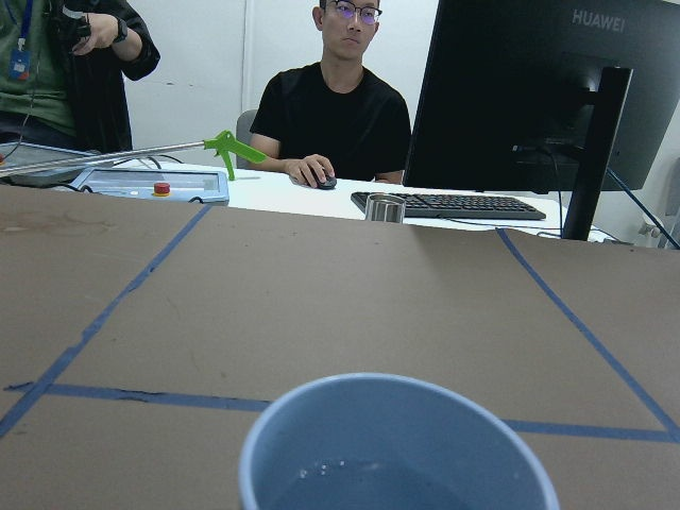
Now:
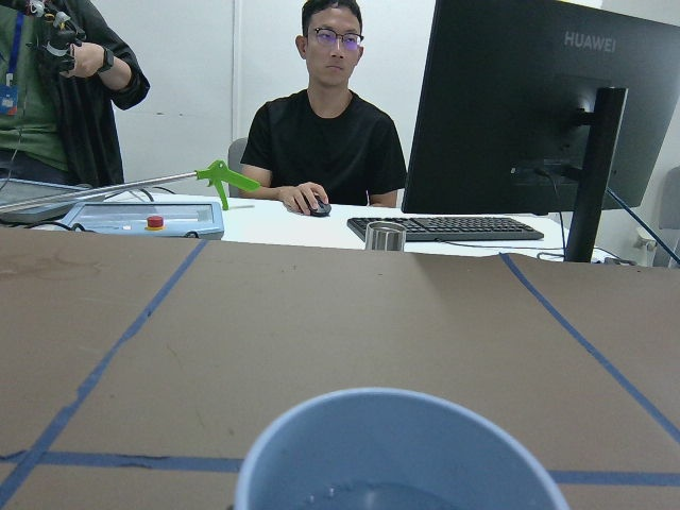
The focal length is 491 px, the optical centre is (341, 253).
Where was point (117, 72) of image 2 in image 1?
[129, 43]
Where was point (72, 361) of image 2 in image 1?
[78, 308]
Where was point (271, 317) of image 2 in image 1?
[268, 277]
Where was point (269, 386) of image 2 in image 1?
[261, 337]
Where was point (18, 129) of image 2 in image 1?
[30, 94]
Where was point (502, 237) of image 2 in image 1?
[504, 216]
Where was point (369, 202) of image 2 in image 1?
[375, 178]
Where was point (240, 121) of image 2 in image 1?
[250, 94]
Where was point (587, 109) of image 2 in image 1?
[591, 89]
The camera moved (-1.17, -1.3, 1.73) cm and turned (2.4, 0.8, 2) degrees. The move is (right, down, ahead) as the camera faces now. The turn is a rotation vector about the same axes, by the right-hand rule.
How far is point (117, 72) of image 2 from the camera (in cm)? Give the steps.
Match in image 1: (129, 43)
Lens distortion: small
Without the rotation = (129, 43) rotated by (-2.4, -0.8, -2) degrees = (118, 73)
Shift in x = 118 - 117 = 1 px, too small to triangulate
Depth by eye ≈ 152.7 cm
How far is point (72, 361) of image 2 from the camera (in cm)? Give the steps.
Match in image 1: (78, 308)
Lens distortion: small
Without the rotation = (78, 308) rotated by (-2.4, -0.8, -2) degrees = (70, 339)
Shift in y = 339 - 361 = -22 px
Pixels from centre = 339 - 253 = 86 px
Depth = (focal length · move down - pixels from centre · move ahead) / shift = (491 · (-1.3) - 86 · 1.73) / (-22) = (-638.3 - 148.78) / (-22) = -787.08 / (-22) = 35.8 cm
